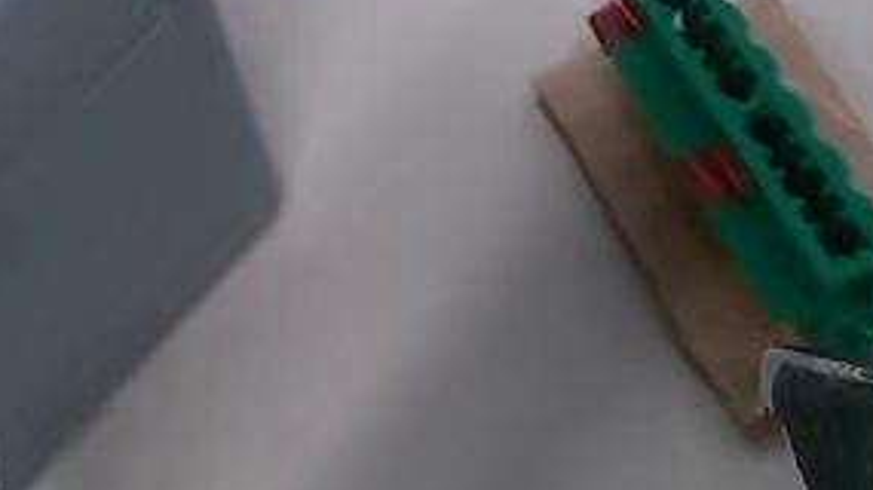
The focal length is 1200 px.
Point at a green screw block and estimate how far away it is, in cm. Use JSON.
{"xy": [825, 264], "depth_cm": 11.1}
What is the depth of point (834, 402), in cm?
9.2
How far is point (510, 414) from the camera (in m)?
0.130
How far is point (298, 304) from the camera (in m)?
0.140
